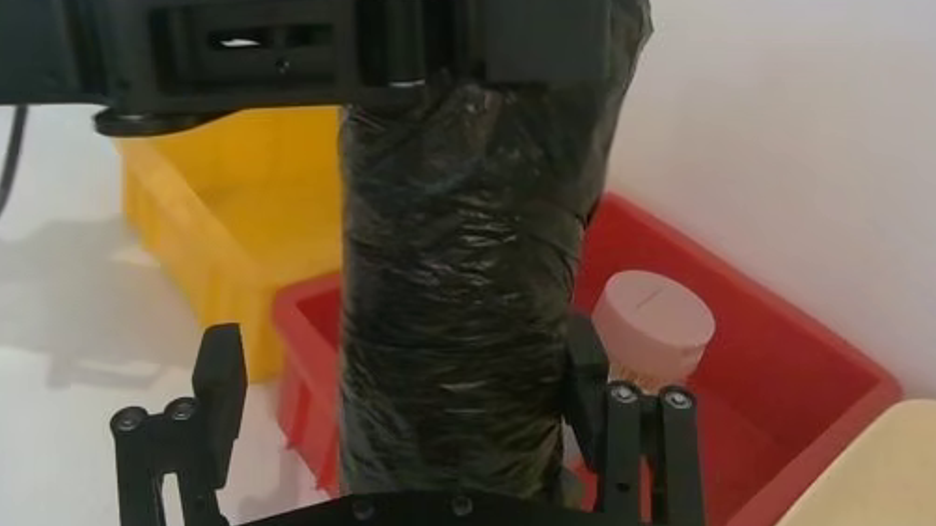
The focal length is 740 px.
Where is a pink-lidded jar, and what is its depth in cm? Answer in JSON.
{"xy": [653, 325], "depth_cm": 30.9}
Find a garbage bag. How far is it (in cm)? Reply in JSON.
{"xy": [470, 185], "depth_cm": 12.1}
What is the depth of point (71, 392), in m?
0.325
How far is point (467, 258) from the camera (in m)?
0.127
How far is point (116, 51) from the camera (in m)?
0.109
